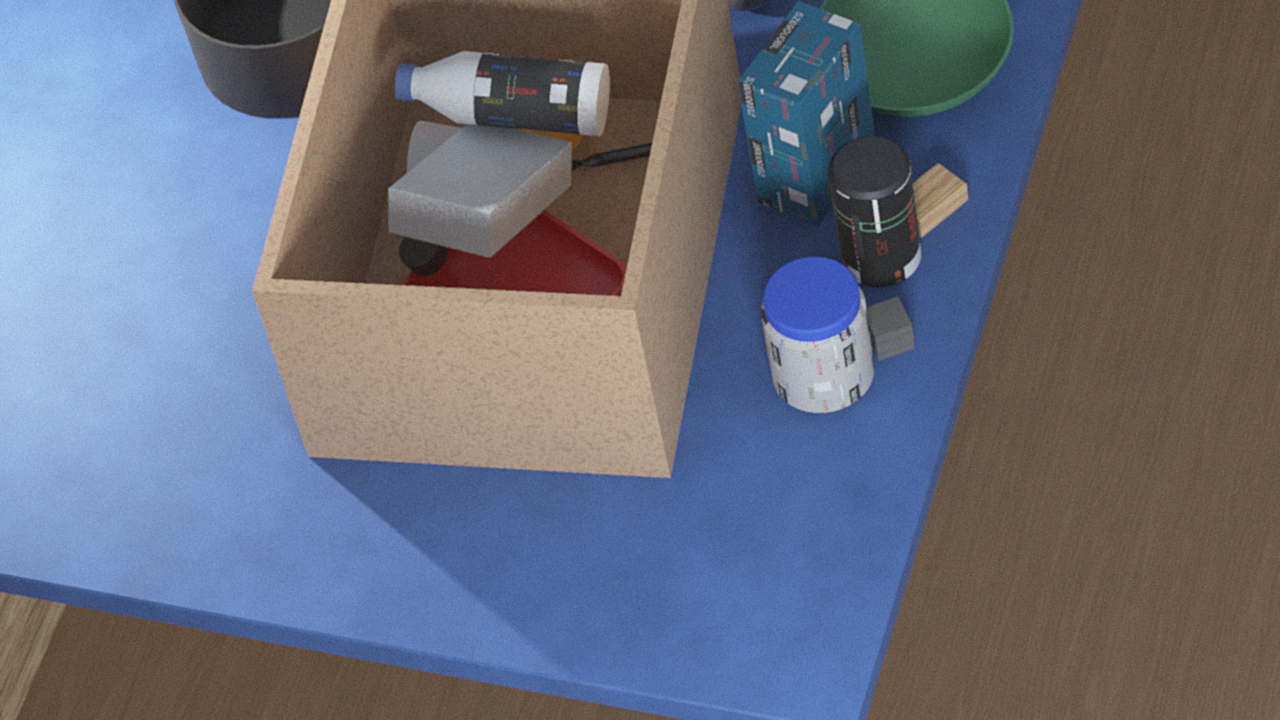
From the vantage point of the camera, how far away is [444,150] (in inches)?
127.56

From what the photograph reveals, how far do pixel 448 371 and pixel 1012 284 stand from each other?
1251 mm

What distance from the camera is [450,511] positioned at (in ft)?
10.46

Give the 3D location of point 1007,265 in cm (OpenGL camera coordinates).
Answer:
(39.1, 10.1, -424.9)

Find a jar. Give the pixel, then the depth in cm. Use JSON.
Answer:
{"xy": [817, 335], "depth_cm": 311.8}

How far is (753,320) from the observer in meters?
3.27

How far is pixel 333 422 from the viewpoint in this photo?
10.477 feet

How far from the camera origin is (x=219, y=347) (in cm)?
332.1

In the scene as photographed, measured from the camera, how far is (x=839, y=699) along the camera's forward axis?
3.04m

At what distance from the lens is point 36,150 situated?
11.417ft

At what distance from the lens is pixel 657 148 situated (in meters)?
3.10

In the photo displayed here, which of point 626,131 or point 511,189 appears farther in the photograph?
point 626,131

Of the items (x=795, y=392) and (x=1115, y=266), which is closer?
(x=795, y=392)

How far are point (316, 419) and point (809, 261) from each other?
0.41 metres

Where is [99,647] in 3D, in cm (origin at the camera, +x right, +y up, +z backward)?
(-55.6, -29.6, -410.5)

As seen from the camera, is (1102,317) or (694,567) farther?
(1102,317)

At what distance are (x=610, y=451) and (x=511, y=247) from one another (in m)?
0.23

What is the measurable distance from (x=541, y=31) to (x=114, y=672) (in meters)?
1.04
